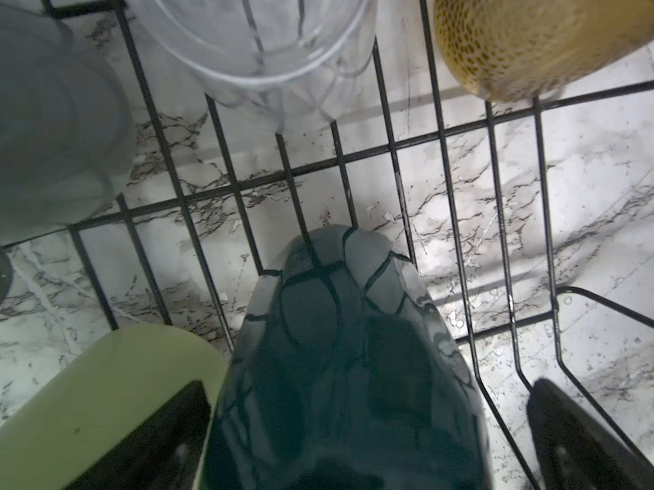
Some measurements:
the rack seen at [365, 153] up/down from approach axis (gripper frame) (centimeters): up 4
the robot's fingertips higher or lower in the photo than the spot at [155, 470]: higher
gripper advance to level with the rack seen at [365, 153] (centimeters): 10
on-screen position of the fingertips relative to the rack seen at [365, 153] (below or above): below
